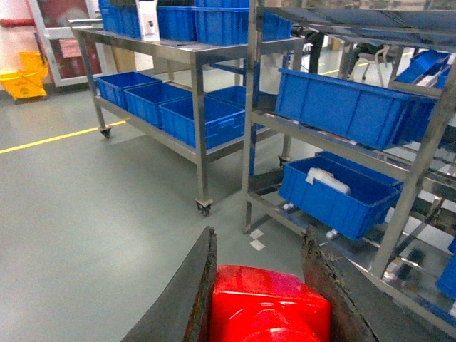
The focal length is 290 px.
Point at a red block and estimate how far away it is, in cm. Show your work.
Position in the image: (270, 303)
Opposite edges: (212, 303), (330, 306)
Size in pixels = √((330 - 212)² + (306 - 303)²) = 118 px
Actual size ≈ 2.8 cm
Depth = focal length · actual size / size in pixels = 290 · 2.8 / 118 = 6.9 cm
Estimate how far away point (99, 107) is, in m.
2.45
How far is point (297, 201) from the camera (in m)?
1.31
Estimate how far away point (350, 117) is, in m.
0.94
